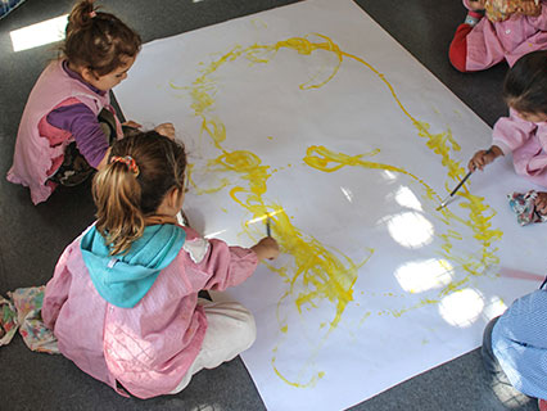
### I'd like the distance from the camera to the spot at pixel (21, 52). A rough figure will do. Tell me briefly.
3.0 m.

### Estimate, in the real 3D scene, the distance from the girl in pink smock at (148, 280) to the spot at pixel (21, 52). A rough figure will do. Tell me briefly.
I'd say 1.4 m.

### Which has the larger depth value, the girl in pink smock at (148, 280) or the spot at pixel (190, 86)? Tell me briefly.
That would be the spot at pixel (190, 86).

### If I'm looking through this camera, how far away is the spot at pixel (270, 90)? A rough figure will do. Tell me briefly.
Estimated at 2.9 m.

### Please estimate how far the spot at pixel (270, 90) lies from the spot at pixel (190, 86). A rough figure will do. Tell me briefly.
~0.3 m

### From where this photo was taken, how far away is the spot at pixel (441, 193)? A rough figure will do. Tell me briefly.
2.6 m or so.

